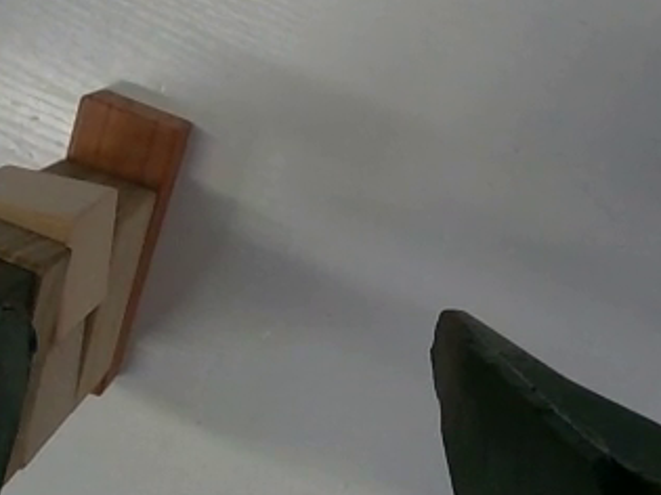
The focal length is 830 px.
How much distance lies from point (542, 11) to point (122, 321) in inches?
5.74

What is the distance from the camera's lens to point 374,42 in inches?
8.76

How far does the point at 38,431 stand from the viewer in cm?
19.2

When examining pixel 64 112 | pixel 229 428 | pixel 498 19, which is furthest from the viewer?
pixel 229 428

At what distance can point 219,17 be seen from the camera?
0.738 feet

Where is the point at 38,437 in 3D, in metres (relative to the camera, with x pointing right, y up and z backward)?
(-0.070, -0.046, -0.194)

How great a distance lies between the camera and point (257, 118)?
233 mm

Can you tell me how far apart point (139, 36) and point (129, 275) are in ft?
0.223

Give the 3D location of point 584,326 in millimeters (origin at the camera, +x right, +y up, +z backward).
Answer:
(71, -22, -240)

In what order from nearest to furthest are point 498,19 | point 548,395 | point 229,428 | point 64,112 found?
point 548,395
point 498,19
point 64,112
point 229,428

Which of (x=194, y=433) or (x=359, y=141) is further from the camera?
(x=194, y=433)

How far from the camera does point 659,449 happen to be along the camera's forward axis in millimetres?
89

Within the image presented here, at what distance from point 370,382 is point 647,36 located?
4.85 inches

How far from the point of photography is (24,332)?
5.74 inches

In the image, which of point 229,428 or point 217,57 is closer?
point 217,57

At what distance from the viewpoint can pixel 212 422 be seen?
265 mm

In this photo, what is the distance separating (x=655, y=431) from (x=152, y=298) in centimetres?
18.3

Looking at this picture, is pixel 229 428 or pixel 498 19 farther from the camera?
pixel 229 428

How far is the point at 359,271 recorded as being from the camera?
24.3 cm

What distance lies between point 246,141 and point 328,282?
0.048 meters

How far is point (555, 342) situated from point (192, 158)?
11.7cm

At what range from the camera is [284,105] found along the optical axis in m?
0.231

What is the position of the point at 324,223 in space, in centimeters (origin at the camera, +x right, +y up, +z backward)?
(-0.2, 0.7, -24.0)
